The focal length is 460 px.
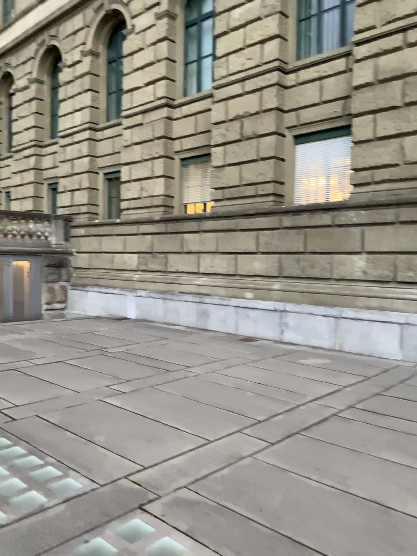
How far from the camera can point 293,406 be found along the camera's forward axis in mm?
4922

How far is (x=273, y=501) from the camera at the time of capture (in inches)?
118

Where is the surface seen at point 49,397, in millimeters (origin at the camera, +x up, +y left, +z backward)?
(-1358, 1705, -4988)

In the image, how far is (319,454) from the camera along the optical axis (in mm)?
3781

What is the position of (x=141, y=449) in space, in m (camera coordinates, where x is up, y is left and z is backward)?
(-1.46, 0.55, -3.79)

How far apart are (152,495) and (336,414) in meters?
2.34

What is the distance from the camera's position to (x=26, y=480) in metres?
3.20

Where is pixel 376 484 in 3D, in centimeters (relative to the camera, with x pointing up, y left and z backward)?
(-151, -119, -327)

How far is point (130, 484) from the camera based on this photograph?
126 inches

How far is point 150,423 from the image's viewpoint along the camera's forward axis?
172 inches

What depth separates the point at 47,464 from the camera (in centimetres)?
345

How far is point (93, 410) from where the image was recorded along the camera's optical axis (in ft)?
15.2

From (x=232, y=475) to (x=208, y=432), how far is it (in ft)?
2.81

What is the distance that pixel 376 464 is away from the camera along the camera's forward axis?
360cm
